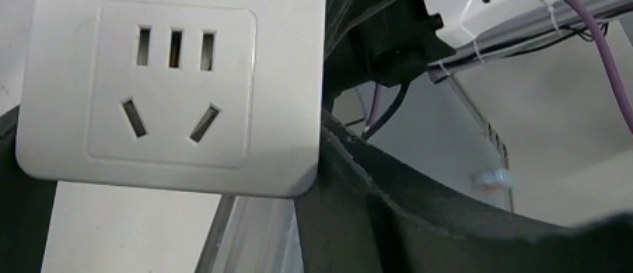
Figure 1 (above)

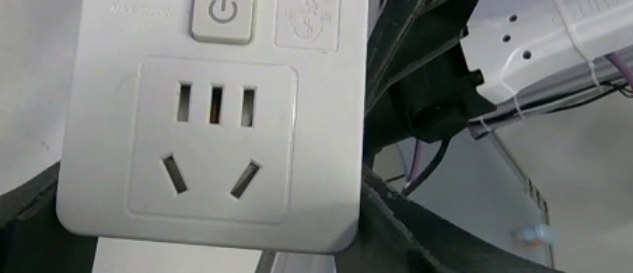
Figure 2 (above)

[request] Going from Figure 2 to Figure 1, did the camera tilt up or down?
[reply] down
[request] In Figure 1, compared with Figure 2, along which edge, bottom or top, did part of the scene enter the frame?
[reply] bottom
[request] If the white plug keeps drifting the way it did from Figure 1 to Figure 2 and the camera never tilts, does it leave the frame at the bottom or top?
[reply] bottom
